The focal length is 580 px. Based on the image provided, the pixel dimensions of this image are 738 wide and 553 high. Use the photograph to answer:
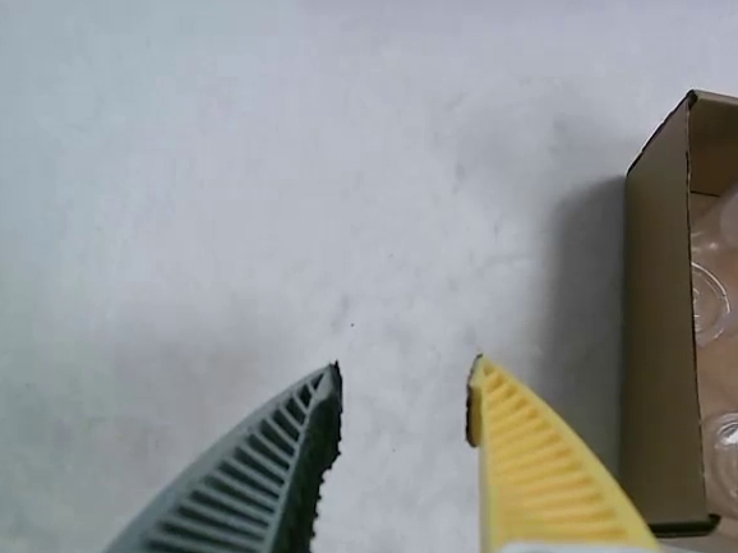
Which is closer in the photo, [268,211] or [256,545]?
[256,545]

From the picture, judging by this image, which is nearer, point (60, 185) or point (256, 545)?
point (256, 545)

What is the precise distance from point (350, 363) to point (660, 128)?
0.529 ft

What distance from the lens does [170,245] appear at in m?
0.23

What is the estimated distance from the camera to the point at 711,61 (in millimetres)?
306

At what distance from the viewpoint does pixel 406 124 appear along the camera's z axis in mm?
267

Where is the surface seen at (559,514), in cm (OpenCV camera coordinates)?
(3.0, 3.7, 8.9)

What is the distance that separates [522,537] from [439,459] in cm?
11.7

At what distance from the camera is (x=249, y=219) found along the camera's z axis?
0.777 feet

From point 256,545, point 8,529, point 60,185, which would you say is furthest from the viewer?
point 60,185

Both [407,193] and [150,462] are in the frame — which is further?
[407,193]

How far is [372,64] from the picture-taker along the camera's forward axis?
0.927 feet

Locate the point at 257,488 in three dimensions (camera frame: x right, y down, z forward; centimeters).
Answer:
(-1.8, 3.5, 9.4)

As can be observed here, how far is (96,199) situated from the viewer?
235mm

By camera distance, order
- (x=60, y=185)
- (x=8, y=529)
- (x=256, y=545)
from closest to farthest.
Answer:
(x=256, y=545), (x=8, y=529), (x=60, y=185)

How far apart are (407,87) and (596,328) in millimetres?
142

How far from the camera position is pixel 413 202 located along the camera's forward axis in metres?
0.25

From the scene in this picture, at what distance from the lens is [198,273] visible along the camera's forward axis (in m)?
0.22

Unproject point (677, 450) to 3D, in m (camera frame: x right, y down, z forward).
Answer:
(0.090, 0.050, 0.165)

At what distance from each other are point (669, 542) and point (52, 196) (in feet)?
0.85

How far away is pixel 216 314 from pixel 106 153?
0.09 metres

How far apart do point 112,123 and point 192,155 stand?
3.8 cm

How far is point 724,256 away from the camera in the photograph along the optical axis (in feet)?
0.79
